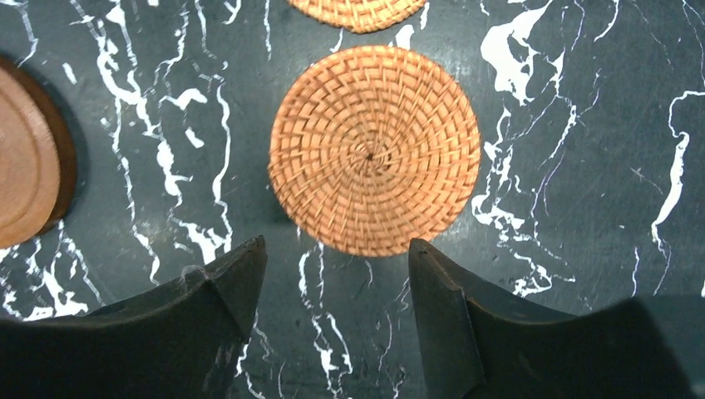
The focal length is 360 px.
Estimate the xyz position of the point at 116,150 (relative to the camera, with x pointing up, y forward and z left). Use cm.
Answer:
(2.9, 19.2, 12.7)

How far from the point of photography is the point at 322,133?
0.594 feet

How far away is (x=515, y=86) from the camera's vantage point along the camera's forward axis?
17.7 centimetres

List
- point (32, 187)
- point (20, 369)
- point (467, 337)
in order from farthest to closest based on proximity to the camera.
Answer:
point (32, 187), point (467, 337), point (20, 369)

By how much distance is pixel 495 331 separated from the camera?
0.06m

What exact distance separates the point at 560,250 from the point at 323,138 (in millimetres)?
144

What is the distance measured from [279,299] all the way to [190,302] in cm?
13.6

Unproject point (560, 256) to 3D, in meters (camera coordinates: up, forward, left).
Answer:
(-0.030, 0.199, -0.116)

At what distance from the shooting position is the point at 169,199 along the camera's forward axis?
0.20 meters

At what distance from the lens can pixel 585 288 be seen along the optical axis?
0.669 feet

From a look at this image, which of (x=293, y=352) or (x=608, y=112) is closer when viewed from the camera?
(x=608, y=112)

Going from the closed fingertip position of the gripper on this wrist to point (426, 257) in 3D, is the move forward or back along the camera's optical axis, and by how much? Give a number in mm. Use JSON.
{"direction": "back", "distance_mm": 34}

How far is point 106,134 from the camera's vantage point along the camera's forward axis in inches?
7.47

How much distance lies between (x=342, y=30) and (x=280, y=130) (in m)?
0.06

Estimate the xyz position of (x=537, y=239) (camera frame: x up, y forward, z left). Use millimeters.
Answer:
(-20, 197, -101)

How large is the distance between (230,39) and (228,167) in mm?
64

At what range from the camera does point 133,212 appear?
20.1cm

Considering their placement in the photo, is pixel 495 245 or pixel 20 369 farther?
pixel 495 245

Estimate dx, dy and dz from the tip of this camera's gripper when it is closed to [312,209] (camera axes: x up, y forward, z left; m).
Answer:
(0.014, 0.043, 0.014)

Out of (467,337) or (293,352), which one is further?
(293,352)

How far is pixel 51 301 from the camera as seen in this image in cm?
21.8

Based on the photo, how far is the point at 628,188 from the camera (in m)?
0.19

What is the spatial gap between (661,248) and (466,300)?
0.18m

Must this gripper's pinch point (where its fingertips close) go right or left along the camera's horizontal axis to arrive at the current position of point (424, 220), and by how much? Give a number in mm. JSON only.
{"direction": "right", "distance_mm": 45}

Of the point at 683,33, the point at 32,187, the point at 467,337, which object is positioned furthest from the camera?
the point at 32,187

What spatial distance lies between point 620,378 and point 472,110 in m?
0.16

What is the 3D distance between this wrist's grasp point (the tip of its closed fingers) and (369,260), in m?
0.06
